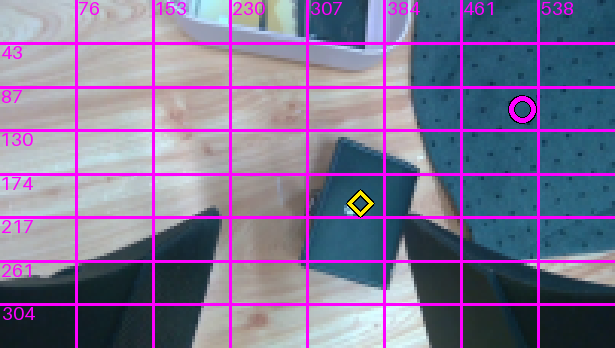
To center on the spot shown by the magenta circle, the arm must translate right.
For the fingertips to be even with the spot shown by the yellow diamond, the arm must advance 6.2 cm.
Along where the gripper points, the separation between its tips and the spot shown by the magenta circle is 14.1 cm.
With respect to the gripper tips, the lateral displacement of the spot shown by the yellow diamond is 3.7 cm to the right.
